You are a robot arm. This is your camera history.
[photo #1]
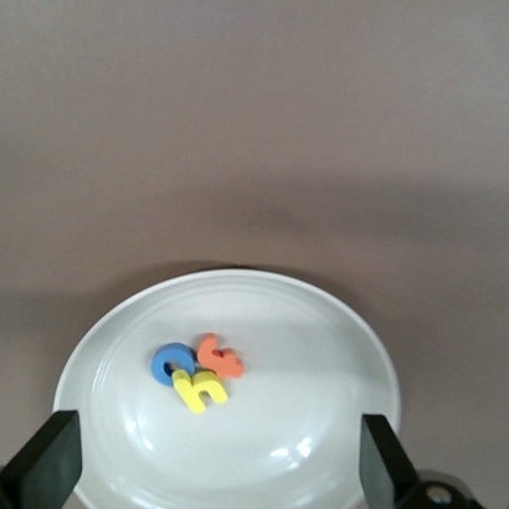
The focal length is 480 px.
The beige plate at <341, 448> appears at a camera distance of 31 centimetres.
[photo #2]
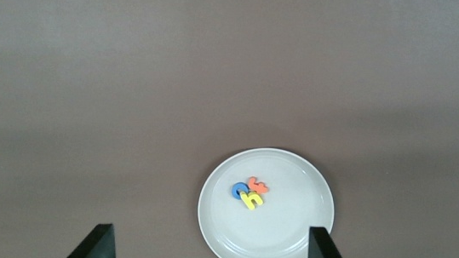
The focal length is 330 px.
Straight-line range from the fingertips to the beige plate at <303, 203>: 36 centimetres.
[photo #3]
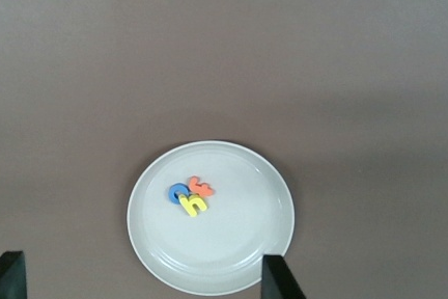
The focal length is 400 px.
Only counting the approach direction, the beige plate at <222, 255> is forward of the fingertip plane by 33 centimetres.
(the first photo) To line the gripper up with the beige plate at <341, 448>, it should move 7 centimetres to the right and 8 centimetres down.
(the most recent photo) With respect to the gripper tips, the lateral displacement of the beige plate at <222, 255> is 8 centimetres to the right.
